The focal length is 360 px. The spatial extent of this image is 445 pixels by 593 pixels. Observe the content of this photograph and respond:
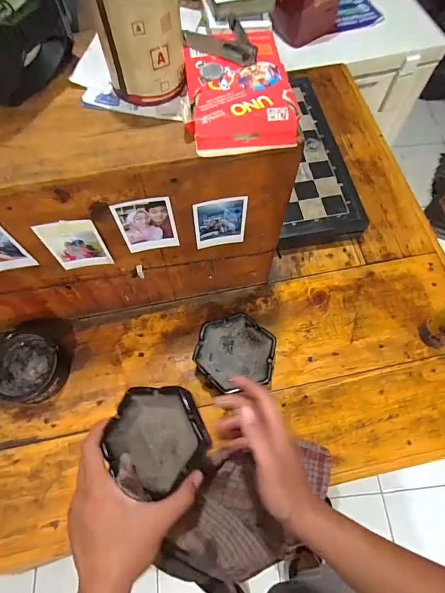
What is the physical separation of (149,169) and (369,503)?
4.520ft

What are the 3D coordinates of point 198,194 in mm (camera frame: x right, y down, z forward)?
(-24, -105, 365)

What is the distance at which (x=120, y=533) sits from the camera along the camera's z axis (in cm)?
33.2

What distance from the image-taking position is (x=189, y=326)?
56.9 cm

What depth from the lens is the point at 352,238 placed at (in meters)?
0.641

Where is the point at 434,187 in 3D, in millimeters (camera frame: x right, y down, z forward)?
(1049, -542, 1767)

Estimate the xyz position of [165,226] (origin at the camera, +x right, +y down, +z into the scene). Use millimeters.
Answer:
(-65, -78, 401)

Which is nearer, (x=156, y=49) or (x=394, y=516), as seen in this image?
(x=156, y=49)

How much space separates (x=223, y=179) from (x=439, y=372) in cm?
44.8

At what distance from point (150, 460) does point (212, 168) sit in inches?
12.80

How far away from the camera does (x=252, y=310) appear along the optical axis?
0.584 metres

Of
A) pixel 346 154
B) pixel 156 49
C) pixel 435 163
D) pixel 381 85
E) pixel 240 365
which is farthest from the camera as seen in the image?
pixel 435 163

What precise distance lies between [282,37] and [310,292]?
751mm

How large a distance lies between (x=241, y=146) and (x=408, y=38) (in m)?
0.907

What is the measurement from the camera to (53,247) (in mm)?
396

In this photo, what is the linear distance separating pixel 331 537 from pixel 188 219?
34.9 cm

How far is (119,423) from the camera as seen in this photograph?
41.6cm

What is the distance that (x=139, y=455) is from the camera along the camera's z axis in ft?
1.344

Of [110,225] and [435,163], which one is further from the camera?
[435,163]

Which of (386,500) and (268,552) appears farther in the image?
(386,500)

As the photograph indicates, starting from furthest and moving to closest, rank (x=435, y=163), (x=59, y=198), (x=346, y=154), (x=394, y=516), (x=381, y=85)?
(x=435, y=163)
(x=394, y=516)
(x=381, y=85)
(x=346, y=154)
(x=59, y=198)

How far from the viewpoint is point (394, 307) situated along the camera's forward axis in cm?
58.8

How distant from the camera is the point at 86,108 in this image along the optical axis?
13.36 inches
